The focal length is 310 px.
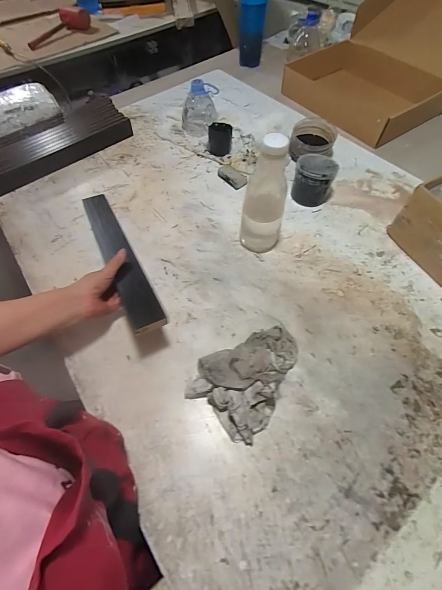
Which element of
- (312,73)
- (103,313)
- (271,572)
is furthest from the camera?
(312,73)

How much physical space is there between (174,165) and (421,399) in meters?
0.688

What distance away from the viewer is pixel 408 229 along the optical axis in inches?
23.38

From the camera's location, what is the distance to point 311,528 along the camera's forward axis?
1.372 feet

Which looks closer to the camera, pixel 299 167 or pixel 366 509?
pixel 366 509

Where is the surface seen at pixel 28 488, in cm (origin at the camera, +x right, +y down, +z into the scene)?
(-14.0, 13.6, 23.3)

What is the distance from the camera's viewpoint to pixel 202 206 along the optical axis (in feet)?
2.218

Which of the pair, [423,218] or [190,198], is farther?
[190,198]

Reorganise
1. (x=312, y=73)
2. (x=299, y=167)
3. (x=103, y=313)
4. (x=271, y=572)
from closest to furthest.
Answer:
1. (x=271, y=572)
2. (x=103, y=313)
3. (x=299, y=167)
4. (x=312, y=73)

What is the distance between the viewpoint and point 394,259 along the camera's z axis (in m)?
0.617

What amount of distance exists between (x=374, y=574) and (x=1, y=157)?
1.050 m

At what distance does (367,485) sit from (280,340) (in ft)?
0.666

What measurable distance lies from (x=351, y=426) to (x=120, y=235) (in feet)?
1.609

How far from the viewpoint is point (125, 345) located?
516mm

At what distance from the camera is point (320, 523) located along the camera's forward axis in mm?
421

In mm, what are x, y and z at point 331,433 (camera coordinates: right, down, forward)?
(149, 184, 469)

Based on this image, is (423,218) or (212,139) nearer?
(423,218)

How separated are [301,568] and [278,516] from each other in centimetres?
4.9

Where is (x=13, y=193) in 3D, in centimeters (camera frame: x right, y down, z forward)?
(-51.4, -25.3, 69.7)

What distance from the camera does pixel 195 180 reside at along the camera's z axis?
72.5 centimetres

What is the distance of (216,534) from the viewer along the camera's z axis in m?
0.409

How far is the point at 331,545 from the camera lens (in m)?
0.413

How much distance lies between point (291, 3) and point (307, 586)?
1.874 metres
